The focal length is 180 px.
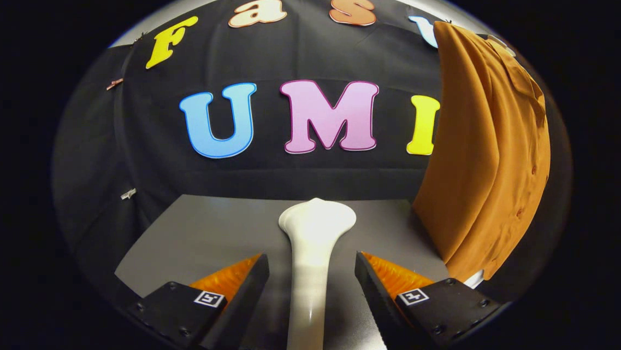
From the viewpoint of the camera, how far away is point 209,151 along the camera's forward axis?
63.3 cm

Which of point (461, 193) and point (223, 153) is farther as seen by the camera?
point (223, 153)

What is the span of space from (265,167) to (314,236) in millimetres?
534

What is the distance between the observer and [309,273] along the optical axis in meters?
0.16

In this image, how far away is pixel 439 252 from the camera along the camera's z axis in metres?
0.20

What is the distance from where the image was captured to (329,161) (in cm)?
70.0

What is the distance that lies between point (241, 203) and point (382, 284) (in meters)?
0.33

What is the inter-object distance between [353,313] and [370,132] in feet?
2.18

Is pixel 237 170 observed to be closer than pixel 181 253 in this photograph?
No

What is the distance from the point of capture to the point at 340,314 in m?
0.15

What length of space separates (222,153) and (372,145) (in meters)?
0.60

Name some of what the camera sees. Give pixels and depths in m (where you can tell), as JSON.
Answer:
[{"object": "steamer", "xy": [314, 251], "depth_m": 0.184}, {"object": "shirt", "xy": [483, 158]}]

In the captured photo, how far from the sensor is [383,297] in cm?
7.2

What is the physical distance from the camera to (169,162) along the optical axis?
0.62m

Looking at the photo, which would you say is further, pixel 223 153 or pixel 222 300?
pixel 223 153

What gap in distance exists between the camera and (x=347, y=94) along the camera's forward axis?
0.59 metres

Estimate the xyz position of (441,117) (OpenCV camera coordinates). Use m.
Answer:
(0.170, -0.088, 0.177)

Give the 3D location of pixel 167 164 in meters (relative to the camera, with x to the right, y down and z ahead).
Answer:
(-0.654, -0.062, 0.627)
